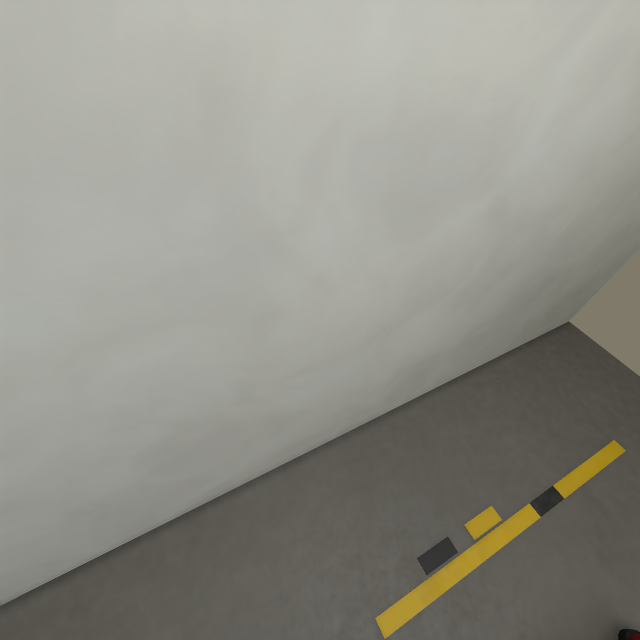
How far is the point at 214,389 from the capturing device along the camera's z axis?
0.813 m

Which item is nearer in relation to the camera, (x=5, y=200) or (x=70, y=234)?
(x=5, y=200)

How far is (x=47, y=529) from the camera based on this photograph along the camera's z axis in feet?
3.004

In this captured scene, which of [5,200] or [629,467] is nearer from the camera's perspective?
[5,200]

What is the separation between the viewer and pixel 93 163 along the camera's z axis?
0.378 metres

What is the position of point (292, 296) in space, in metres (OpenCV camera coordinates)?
(-0.060, -0.051, 0.704)

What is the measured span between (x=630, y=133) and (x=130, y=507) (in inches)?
72.85

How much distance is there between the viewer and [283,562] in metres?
1.251

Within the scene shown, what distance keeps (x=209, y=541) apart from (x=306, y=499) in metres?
0.409

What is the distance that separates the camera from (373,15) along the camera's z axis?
40.4 centimetres

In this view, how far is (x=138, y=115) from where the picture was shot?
36.6cm

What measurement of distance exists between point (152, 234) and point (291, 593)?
1349 millimetres

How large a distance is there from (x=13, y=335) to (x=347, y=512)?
52.08 inches

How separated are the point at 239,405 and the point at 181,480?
1.383 feet

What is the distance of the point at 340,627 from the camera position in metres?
1.139

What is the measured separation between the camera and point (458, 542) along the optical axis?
132.2cm

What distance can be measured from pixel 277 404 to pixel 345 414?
0.465m

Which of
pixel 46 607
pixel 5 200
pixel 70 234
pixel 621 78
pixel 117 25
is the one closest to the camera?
pixel 117 25

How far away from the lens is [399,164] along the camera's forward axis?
1.924 feet

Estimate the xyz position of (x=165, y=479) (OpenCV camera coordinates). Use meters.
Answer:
(-0.495, 0.511, 1.039)

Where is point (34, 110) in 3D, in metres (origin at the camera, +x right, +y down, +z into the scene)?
(-0.287, -0.210, 0.325)

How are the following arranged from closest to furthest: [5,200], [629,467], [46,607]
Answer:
[5,200] < [46,607] < [629,467]
